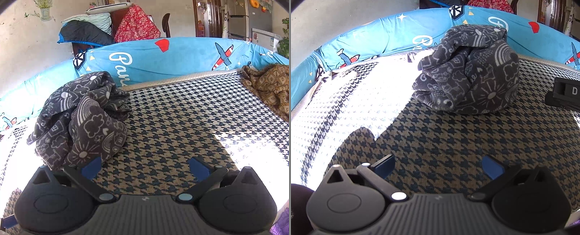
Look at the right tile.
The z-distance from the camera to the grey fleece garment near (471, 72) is 25 centimeters.
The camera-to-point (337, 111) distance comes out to 31 centimeters.
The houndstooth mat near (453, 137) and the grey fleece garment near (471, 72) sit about 13 centimeters from each other.
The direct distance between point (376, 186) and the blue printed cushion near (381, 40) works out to 56 centimeters.
